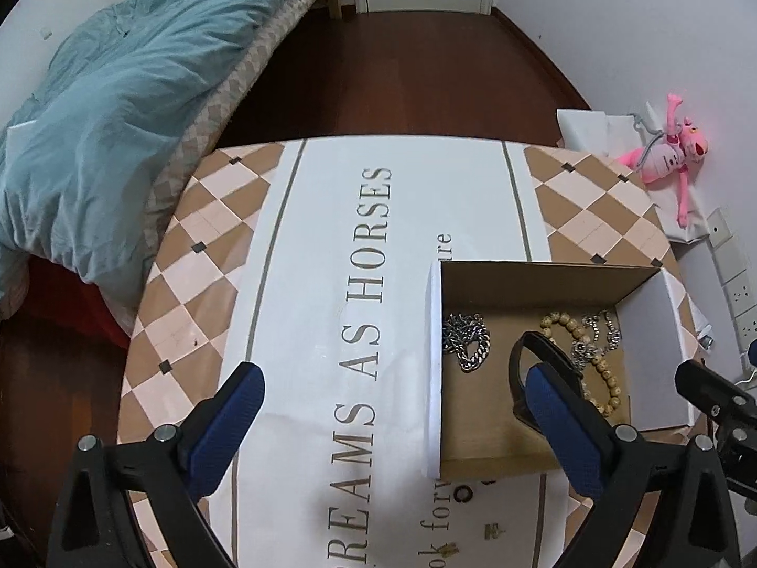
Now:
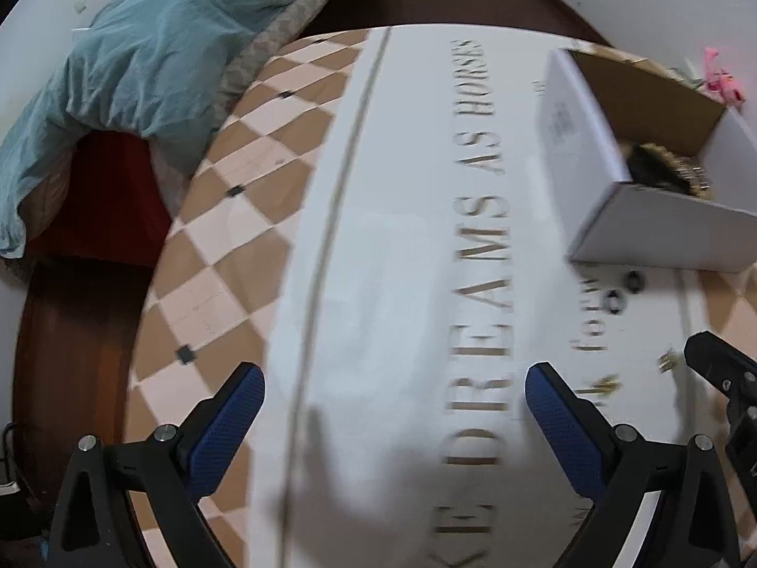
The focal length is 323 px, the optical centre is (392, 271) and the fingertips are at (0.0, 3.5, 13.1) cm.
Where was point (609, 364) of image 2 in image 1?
[449, 537]
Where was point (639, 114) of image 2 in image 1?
[541, 287]
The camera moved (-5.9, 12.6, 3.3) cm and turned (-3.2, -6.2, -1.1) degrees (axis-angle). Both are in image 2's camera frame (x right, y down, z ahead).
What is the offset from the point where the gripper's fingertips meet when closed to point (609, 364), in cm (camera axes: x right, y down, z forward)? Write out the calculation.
Same point in image 1: (449, 537)
Lens distortion: too large to triangulate
Estimated depth ≈ 13.6 cm
Right of the camera ≈ 11.3 cm
Down from the camera ≈ 4.9 cm
Offset = (right, down, depth) - fingertips = (11.3, 4.9, 13.6) - (0.0, 3.5, 13.1) = (11.3, 1.4, 0.5) cm
Would closing now pinch that exact spot? no
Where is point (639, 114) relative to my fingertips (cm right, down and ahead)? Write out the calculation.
Same point in image 1: (541, 287)
Lens distortion: too large to triangulate
Estimated depth ≈ 16.9 cm
Right of the camera ≈ 18.8 cm
Down from the camera ≈ -11.9 cm
Offset = (right, down, depth) - fingertips = (18.8, -11.9, 16.9) - (0.0, 3.5, 13.1) = (18.8, -15.4, 3.8) cm
Would closing now pinch that exact spot? no
